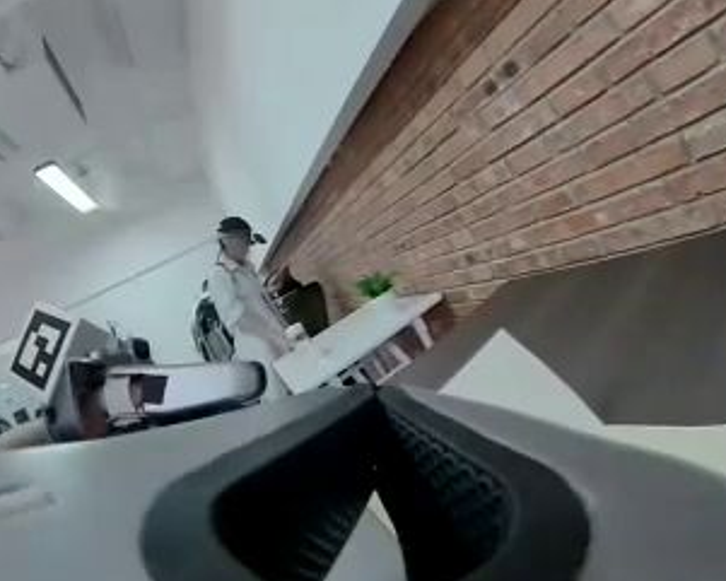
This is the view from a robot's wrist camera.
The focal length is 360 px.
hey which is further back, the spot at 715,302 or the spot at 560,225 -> Looks like the spot at 560,225.
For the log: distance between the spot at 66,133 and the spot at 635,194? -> 363.9 centimeters or so.
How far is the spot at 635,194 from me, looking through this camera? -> Depth: 54.1 centimeters.
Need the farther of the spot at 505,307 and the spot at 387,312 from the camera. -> The spot at 387,312 is further.
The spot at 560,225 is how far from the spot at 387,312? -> roughly 75.1 centimeters
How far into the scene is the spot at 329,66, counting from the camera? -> Looks like 88.8 centimeters.
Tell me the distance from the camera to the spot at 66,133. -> 238.4 centimeters.
